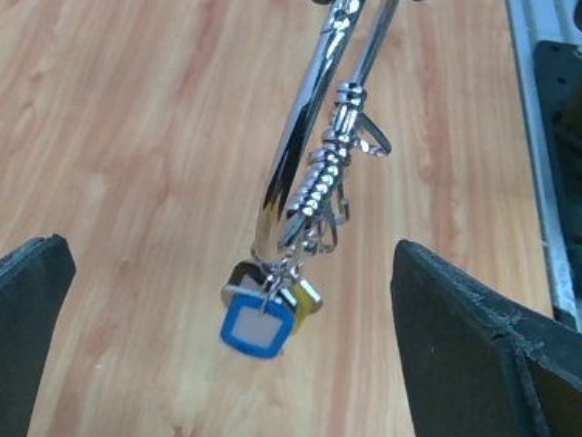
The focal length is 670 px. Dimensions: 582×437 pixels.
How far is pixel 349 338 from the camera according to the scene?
394 mm

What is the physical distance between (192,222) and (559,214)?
246 mm

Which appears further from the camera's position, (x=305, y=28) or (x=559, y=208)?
(x=305, y=28)

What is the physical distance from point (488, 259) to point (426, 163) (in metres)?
0.082

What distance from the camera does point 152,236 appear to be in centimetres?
41.6

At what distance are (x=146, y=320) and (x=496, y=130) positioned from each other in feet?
0.965

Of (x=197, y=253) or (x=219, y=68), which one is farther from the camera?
(x=219, y=68)

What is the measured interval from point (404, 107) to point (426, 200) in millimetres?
87

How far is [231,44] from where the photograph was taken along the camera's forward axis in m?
0.531

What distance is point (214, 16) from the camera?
0.550 meters

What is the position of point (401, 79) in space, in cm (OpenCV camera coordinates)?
(8.6, -10.9, 53.0)

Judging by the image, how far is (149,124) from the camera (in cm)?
47.0

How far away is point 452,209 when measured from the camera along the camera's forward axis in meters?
0.459

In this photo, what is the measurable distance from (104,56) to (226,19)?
110 millimetres

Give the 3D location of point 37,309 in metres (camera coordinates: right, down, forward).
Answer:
(-0.050, 0.018, 0.128)

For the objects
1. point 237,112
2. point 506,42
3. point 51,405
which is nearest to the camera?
point 51,405

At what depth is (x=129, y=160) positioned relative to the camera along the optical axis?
1.470 ft

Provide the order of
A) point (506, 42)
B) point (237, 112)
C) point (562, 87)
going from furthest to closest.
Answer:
point (506, 42), point (562, 87), point (237, 112)

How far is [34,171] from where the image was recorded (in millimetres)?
433

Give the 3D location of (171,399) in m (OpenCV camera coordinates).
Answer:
(-0.064, 0.096, 0.358)

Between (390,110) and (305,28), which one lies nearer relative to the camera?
(390,110)

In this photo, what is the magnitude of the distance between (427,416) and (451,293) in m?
0.025

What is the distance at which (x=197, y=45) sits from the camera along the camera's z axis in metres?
0.526
